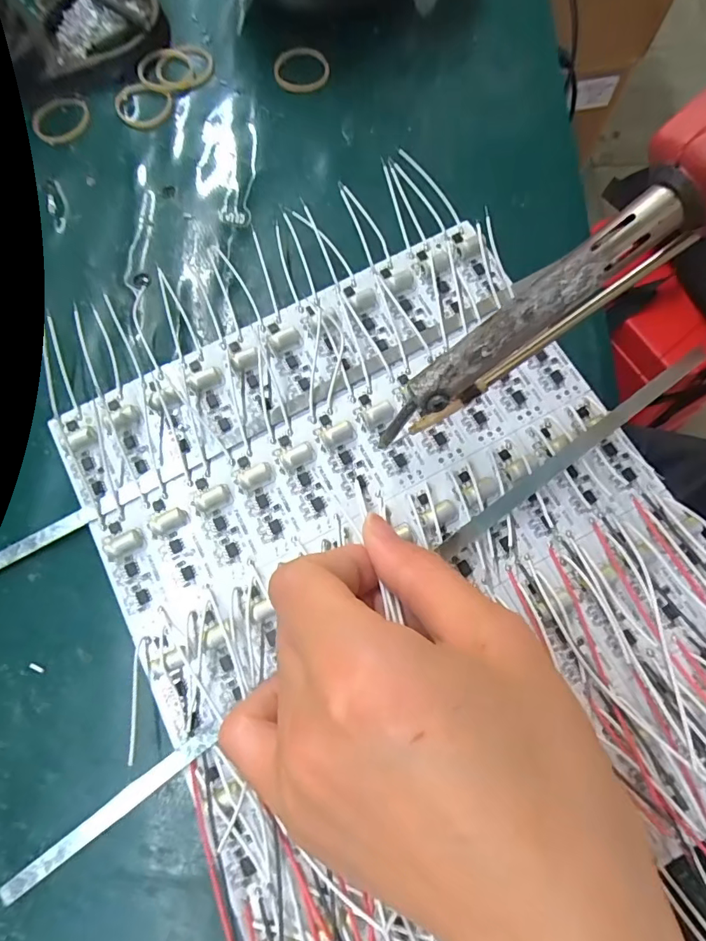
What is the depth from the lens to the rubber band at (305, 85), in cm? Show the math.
Edge pixels: (273, 71), (330, 71)
Physical size across the view ≈ 3.0 cm
Size in the image = 330 − 273 = 57 px
Focal length ≈ 470 px
Distance from the camera = focal length × physical size / size in the image = 470 × 3.0 / 57 = 24.7 cm
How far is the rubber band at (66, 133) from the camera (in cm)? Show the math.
Edge pixels: (31, 121), (90, 121)
Physical size across the view ≈ 3.1 cm
Size in the image = 90 − 31 = 59 px
Distance from the camera = focal length × physical size / size in the image = 470 × 3.1 / 59 = 24.7 cm
